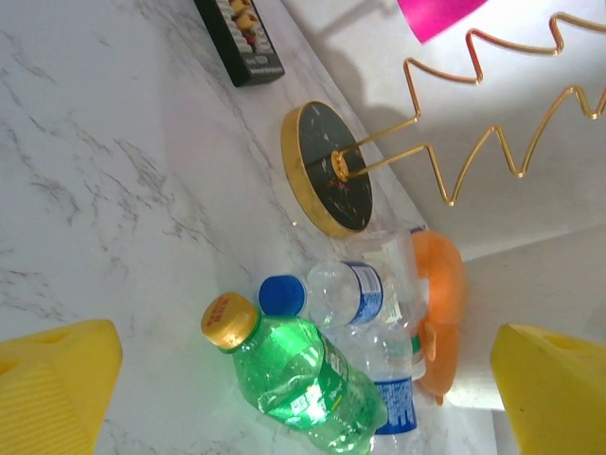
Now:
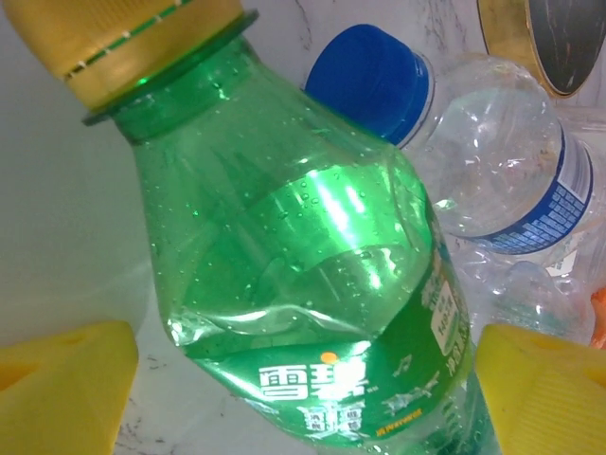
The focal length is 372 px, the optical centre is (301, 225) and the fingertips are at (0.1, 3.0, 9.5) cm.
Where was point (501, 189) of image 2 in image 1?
[343, 304]
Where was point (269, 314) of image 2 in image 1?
[288, 384]
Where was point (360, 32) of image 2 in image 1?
[275, 281]
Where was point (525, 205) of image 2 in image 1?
[355, 306]
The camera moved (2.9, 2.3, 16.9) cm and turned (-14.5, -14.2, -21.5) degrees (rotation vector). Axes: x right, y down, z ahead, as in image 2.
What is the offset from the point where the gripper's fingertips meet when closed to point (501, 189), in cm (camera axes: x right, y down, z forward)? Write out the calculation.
In image 1: (343, 304)
Lens distortion: small
Corrected for the turn = (343, 304) rotated by (14.5, 14.2, 21.5) degrees = (421, 240)
Disparity in x = 421 − 501 = -80 px
Pixels from centre = 421 − 301 = 120 px
Depth = (focal length × move right − pixels from centre × move ahead) ÷ disparity = (372 × 2.9 − 120 × 16.9) ÷ (-80) = (1078.8 − 2028) ÷ (-80) = -949.2 ÷ (-80) = 11.9 cm
Right of the camera = (x − centre x) × depth ÷ focal length = (501 − 301) × 11.9 ÷ 372 = 6.4 cm
Down from the camera = (y − centre y) × depth ÷ focal length = (189 − 225) × 11.9 ÷ 372 = -1.2 cm
Offset = (right, down, depth) − fingertips = (6.4, -1.2, 11.9) − (0.1, 3.0, 9.5) = (6.3, -4.2, 2.4) cm
Between the fingers? no
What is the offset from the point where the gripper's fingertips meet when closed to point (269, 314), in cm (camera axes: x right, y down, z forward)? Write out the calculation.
In image 1: (288, 384)
Lens distortion: small
Corrected for the turn = (288, 384) rotated by (14.5, 14.2, 21.5) degrees = (340, 286)
Disparity in x = 340 − 269 = 71 px
Pixels from centre = 340 − 301 = 39 px
Depth = (focal length × move right − pixels from centre × move ahead) ÷ disparity = (372 × 2.9 − 39 × 16.9) ÷ 71 = (1078.8 − 659.1) ÷ 71 = 419.7 ÷ 71 = 5.9 cm
Right of the camera = (x − centre x) × depth ÷ focal length = (269 − 301) × 5.9 ÷ 372 = -0.5 cm
Down from the camera = (y − centre y) × depth ÷ focal length = (314 − 225) × 5.9 ÷ 372 = 1.4 cm
Offset = (right, down, depth) − fingertips = (-0.5, 1.4, 5.9) − (0.1, 3.0, 9.5) = (-0.6, -1.6, -3.6) cm
Between the fingers? no
